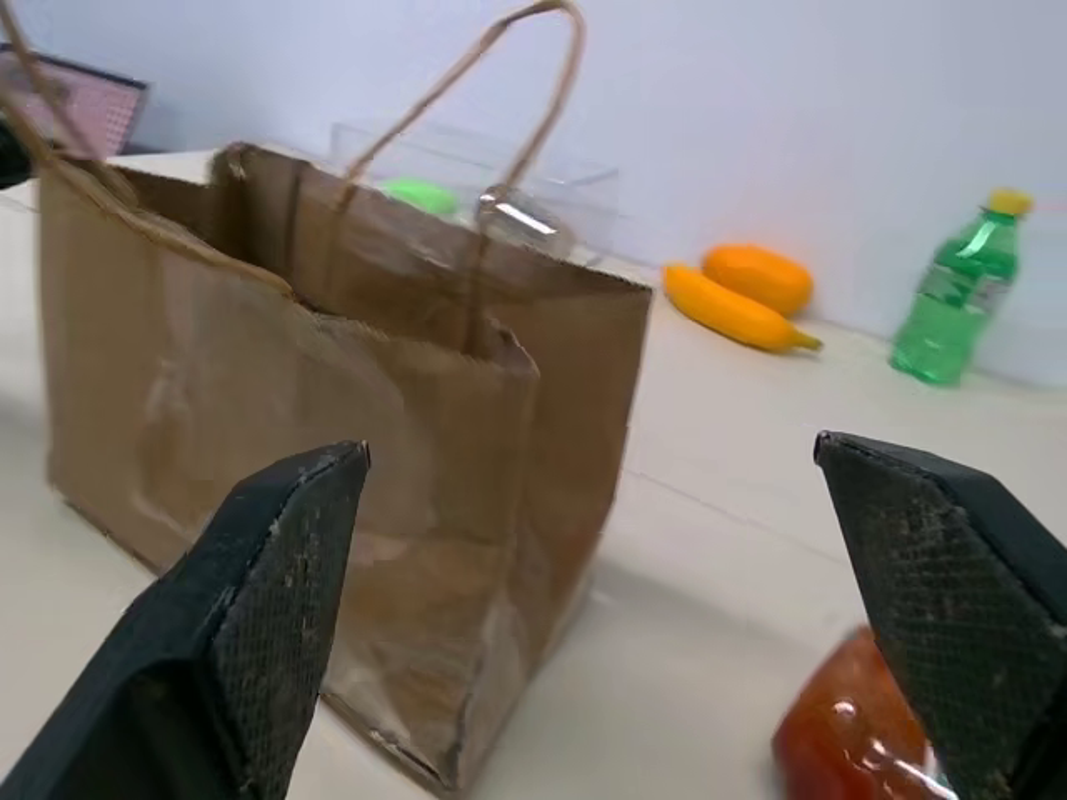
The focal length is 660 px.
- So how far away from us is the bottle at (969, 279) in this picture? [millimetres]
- Around 523 millimetres
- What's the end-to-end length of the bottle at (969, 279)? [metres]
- Around 0.161 metres
